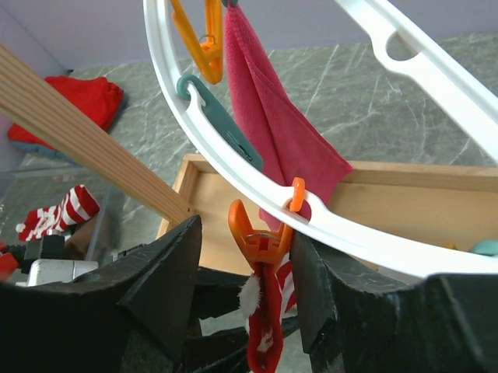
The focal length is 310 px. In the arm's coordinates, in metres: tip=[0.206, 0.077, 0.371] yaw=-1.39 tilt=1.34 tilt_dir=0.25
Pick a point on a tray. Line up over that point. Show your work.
Tray: pixel (419, 206)
Where the gripper would land: (243, 222)
Error right in the image ≈ 0.172 m
Error up in the image ≈ 0.135 m
Image right, in the arm's axes = (cos(yaw), sin(yaw)) = (cos(-1.39), sin(-1.39)) = (0.180, -0.984)
Image up, in the arm's axes = (-sin(yaw), cos(yaw)) = (0.984, 0.180)
Move = error right · image right + error up · image up = 0.172 · (0.180, -0.984) + 0.135 · (0.984, 0.180) = (0.164, -0.145) m
Goal = tip + move = (0.206, 0.077) + (0.164, -0.145) = (0.370, -0.068) m
Length of the move = √(0.164² + (-0.145)²) = 0.219 m
Already lined up (within 0.02 m)? 0.219 ≥ 0.02, so no
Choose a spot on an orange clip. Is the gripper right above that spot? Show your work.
Orange clip: pixel (261, 241)
Where the gripper would land: (243, 222)
Error right in the image ≈ 0.008 m
Error up in the image ≈ -0.009 m
Image right, in the arm's axes = (cos(yaw), sin(yaw)) = (cos(-1.39), sin(-1.39)) = (0.180, -0.984)
Image up, in the arm's axes = (-sin(yaw), cos(yaw)) = (0.984, 0.180)
Move = error right · image right + error up · image up = 0.008 · (0.180, -0.984) + (-0.009) · (0.984, 0.180) = (-0.007, -0.009) m
Goal = tip + move = (0.206, 0.077) + (-0.007, -0.009) = (0.199, 0.068) m
Length of the move = √((-0.007)² + (-0.009)²) = 0.011 m
Lined up (within 0.02 m)? 0.011 < 0.02, so yes
